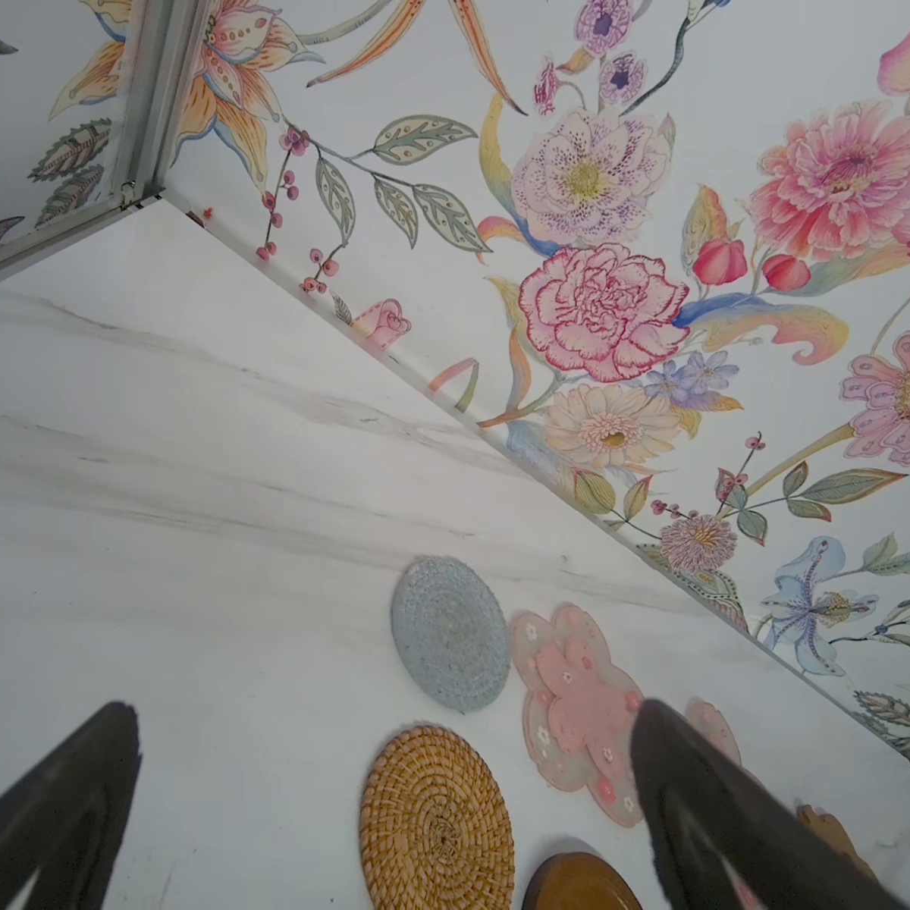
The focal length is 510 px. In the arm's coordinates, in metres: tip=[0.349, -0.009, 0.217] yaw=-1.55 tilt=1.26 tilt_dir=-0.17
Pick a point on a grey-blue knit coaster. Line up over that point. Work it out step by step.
Grey-blue knit coaster: at (450, 633)
Going straight down, the gripper lands at: (140, 860)
Gap right in the image ~ 0.179 m
Gap up in the image ~ 0.131 m
Image right, in the arm's axes = (cos(yaw), sin(yaw)) = (cos(-1.55), sin(-1.55)) = (0.021, -1.000)
Image up, in the arm's axes = (-sin(yaw), cos(yaw)) = (1.000, 0.021)
Move = gap right * image right + gap up * image up = 0.179 * (0.021, -1.000) + 0.131 * (1.000, 0.021) = (0.135, -0.176) m
Target = tip + move = (0.349, -0.009) + (0.135, -0.176) = (0.484, -0.185) m
Length of the move = sqrt(0.135**2 + (-0.176)**2) = 0.222 m
Lined up to begin with (within 0.02 m)? 0.222 >= 0.02, so no
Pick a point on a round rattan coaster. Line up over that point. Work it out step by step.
Round rattan coaster: at (435, 817)
Going straight down, the gripper lands at: (140, 860)
Gap right in the image ~ 0.158 m
Gap up in the image ~ 0.025 m
Image right, in the arm's axes = (cos(yaw), sin(yaw)) = (cos(-1.55), sin(-1.55)) = (0.021, -1.000)
Image up, in the arm's axes = (-sin(yaw), cos(yaw)) = (1.000, 0.021)
Move = gap right * image right + gap up * image up = 0.158 * (0.021, -1.000) + 0.025 * (1.000, 0.021) = (0.028, -0.157) m
Target = tip + move = (0.349, -0.009) + (0.028, -0.157) = (0.377, -0.166) m
Length of the move = sqrt(0.028**2 + (-0.157)**2) = 0.159 m
Lined up to begin with (within 0.02 m)? 0.159 >= 0.02, so no
